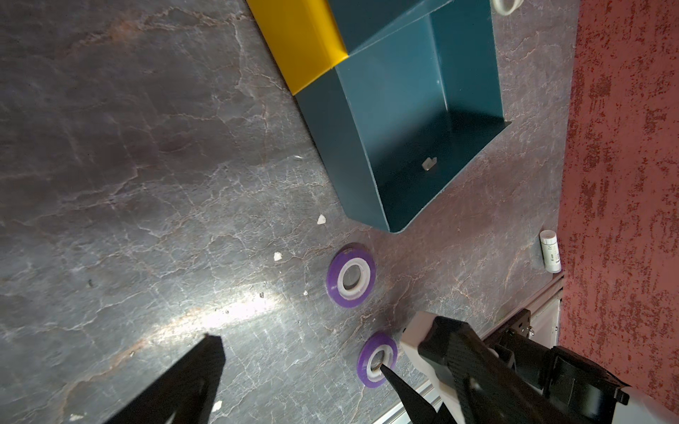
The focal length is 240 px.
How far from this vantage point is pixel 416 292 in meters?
0.299

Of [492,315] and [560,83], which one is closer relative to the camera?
[492,315]

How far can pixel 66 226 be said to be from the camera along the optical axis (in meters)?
0.131

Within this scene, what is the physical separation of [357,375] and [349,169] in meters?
0.215

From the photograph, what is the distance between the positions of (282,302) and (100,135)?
0.159 meters

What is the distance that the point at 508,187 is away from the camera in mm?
398

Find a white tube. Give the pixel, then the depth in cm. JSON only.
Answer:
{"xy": [550, 252], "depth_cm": 48.7}

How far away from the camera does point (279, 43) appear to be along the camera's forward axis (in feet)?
0.517

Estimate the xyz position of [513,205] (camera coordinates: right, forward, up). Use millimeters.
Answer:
(308, 414, 8)

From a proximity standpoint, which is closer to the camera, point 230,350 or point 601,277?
point 230,350

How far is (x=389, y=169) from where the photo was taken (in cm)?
25.1

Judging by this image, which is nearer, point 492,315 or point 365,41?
point 365,41

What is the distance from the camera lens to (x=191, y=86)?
15.4 centimetres

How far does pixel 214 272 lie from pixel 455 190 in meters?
0.297

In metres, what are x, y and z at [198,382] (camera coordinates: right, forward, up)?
(-0.046, 0.079, -0.054)

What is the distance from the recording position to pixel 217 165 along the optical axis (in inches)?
6.58

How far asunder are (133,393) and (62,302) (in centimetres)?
7.0

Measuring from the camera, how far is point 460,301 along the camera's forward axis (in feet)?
1.171
